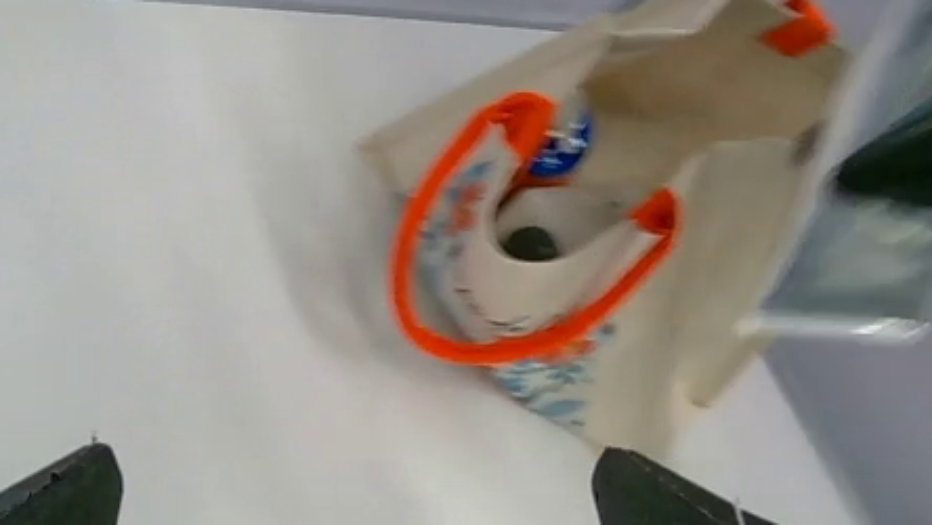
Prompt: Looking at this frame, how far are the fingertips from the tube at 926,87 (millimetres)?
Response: ~270 millimetres.

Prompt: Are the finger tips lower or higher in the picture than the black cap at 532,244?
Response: Lower.

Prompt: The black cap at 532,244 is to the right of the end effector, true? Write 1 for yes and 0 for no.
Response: 1

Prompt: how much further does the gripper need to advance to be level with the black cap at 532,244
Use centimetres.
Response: ~30.2 centimetres.

